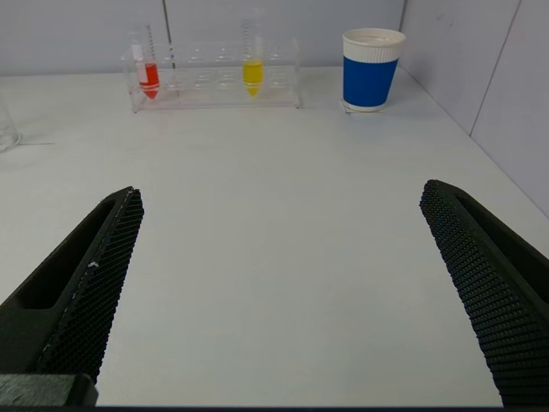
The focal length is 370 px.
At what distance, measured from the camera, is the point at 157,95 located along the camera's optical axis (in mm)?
543

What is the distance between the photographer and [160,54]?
2.137 feet

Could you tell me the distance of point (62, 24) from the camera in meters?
0.61

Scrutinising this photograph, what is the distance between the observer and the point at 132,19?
616mm

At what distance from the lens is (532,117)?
356 mm

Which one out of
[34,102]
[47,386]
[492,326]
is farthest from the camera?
[34,102]

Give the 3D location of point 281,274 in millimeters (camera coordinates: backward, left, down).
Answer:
(-281, -4, 52)

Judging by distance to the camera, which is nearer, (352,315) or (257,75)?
(352,315)

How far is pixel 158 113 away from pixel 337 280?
1.197ft

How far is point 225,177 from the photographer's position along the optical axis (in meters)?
0.39

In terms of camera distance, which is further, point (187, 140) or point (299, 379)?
point (187, 140)

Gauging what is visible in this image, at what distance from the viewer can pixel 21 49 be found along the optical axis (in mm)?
632

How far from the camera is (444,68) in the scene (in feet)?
1.70

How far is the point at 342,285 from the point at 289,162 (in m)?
0.18

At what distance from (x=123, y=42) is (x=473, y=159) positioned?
0.58 m

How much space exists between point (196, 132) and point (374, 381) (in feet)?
1.17

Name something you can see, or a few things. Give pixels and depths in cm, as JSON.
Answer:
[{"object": "blue paper cup", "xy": [370, 68], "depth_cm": 46.9}]

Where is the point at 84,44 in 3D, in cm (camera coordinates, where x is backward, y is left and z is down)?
(-63.4, 33.3, -28.3)
